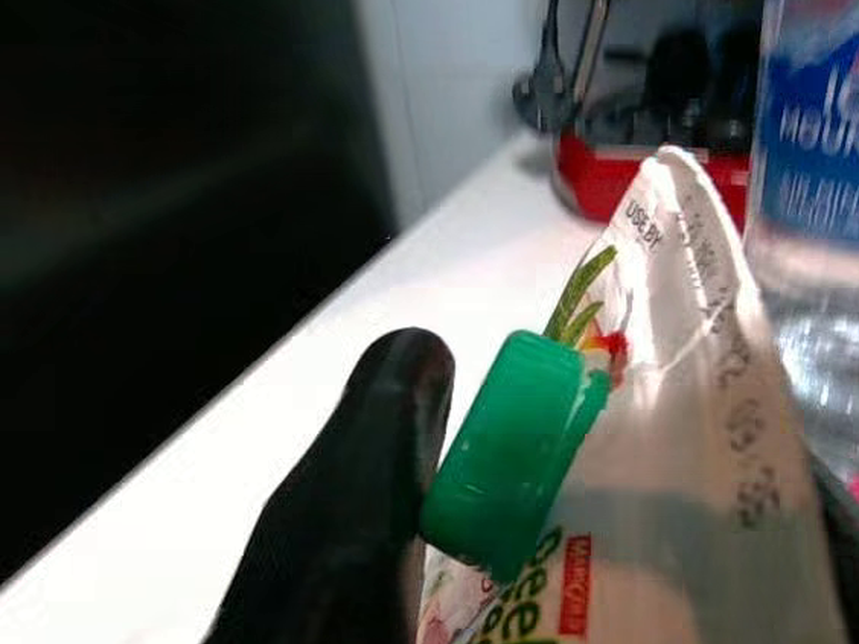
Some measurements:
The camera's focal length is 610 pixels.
Q: Longest side of the smooth green plastic cap near <509, 459> — how long? Answer in inches. Number only.
A: 1.3
Q: width of the smooth green plastic cap near <509, 459>? Answer in inches. Number only.
A: 0.6
